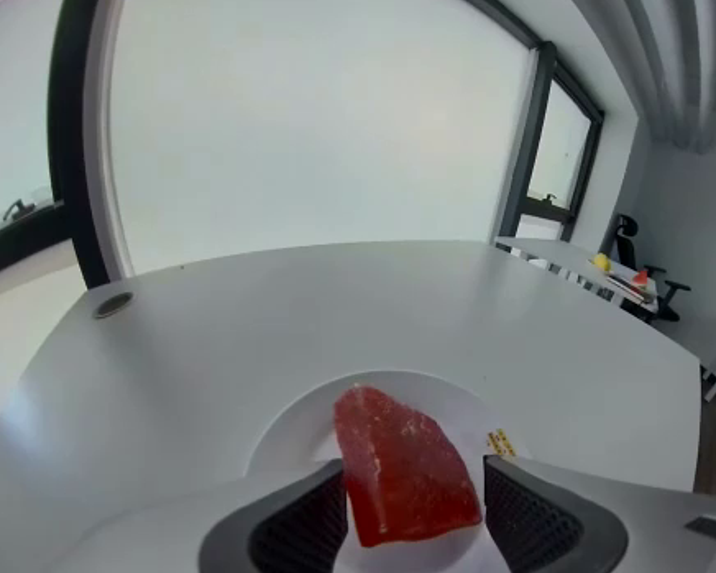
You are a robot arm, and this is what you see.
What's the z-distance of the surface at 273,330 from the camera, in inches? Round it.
About 10 in from the camera.

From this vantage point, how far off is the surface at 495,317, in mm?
Maybe 290 mm.

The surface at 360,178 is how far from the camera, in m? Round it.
0.86 m or so.

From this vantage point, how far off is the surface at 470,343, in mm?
Close to 241 mm.

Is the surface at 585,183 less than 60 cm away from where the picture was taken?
no

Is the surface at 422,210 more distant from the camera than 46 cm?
yes

